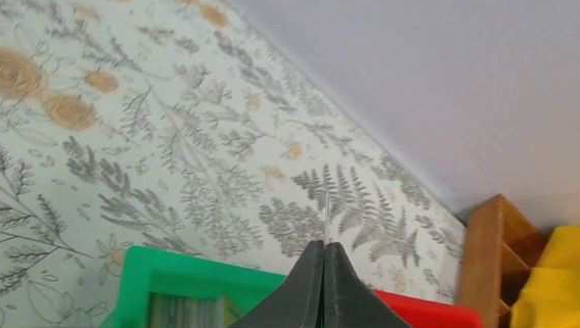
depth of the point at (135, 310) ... 17 centimeters
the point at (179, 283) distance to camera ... 20 centimeters
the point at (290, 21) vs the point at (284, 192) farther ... the point at (290, 21)
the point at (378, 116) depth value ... 51 centimeters
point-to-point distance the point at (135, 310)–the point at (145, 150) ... 16 centimeters
